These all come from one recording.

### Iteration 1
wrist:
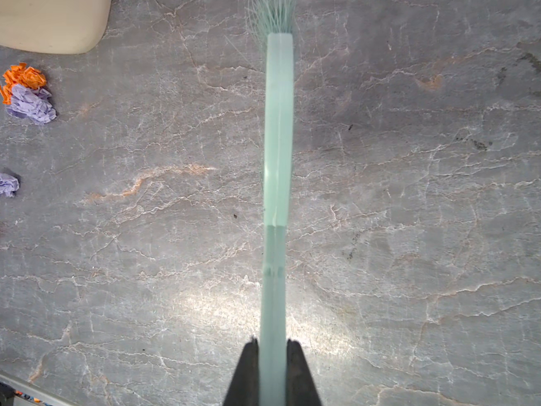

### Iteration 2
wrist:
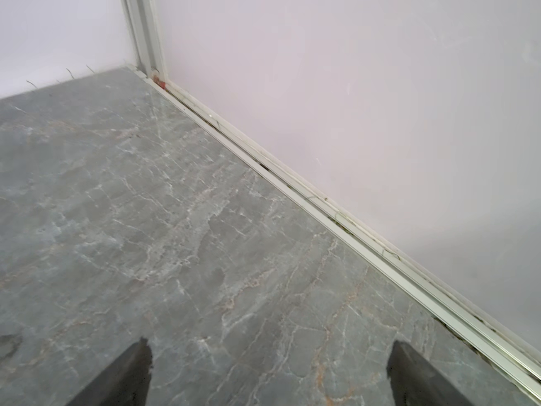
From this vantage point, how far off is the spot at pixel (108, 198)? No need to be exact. roughly 249 mm
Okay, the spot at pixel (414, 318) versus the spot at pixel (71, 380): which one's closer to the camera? the spot at pixel (71, 380)
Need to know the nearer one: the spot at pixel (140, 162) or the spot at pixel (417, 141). the spot at pixel (417, 141)
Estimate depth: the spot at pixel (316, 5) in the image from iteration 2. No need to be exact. roughly 241 mm
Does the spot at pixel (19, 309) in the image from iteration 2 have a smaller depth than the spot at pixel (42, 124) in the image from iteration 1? yes
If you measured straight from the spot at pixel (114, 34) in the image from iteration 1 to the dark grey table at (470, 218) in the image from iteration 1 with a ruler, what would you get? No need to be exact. roughly 419 mm
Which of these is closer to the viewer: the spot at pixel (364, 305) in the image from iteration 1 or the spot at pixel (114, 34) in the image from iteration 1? the spot at pixel (364, 305) in the image from iteration 1
